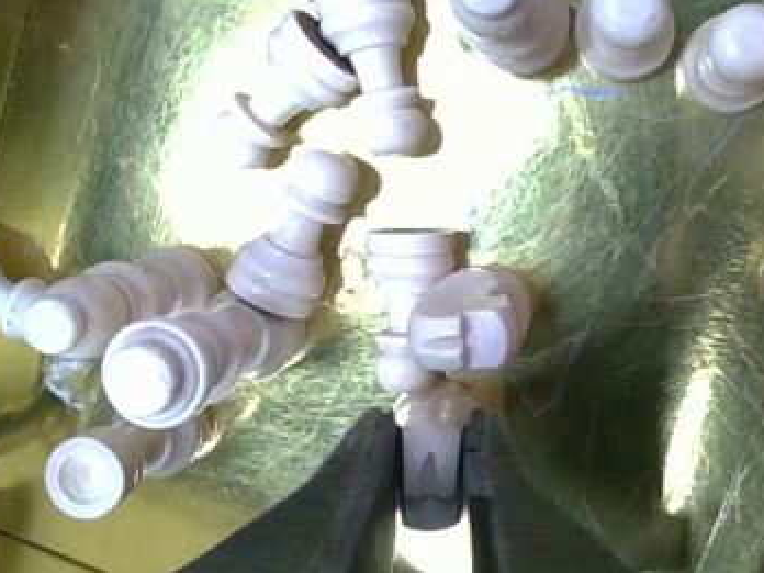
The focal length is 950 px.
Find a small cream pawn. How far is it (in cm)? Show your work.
Location: (277, 273)
Edge pixels: (263, 308), (333, 151)
Size in the image = √((333 - 263)² + (308 - 151)²) = 172 px
Actual size ≈ 2.8 cm
Distance from the camera = focal length × actual size / size in the image = 950 × 2.8 / 172 = 15.5 cm
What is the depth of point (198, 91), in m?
0.17
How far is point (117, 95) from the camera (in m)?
0.17
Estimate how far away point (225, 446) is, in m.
0.18
